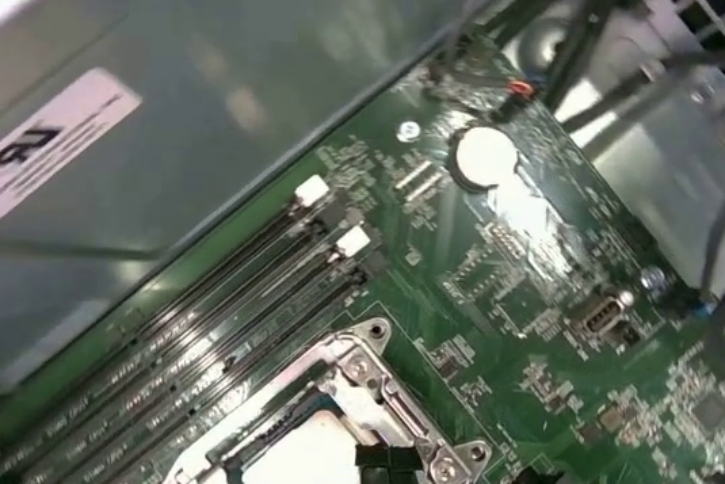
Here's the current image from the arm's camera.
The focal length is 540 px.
Where along the depth axis is the round coin battery, counting from the camera? Measure in cm. 18.3cm.
Where along the depth axis is the cpu, counting from the camera? Measure in cm. 17.9cm.
What gripper opening do I need for the round coin battery? Measure in cm. 2.4cm.
Next, the distance between the cpu at (296, 467) and the round coin battery at (479, 156). Measure in cm. 12.2cm.
